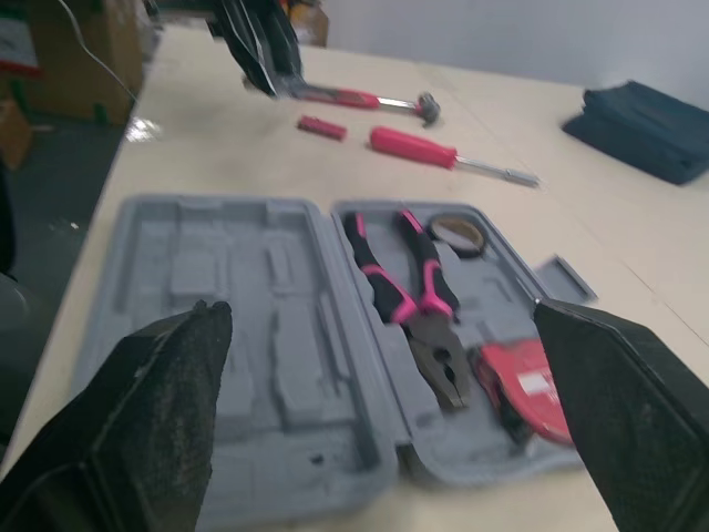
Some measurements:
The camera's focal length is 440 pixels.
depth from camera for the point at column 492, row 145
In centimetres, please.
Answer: 50.8 centimetres.
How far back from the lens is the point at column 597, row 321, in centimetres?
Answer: Maybe 7.8 centimetres.
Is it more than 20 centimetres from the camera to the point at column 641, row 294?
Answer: yes
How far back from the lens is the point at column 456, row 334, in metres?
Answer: I'd estimate 0.244 metres.
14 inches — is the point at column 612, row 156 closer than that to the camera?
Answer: no
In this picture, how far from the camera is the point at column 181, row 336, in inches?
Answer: The depth is 2.9 inches.
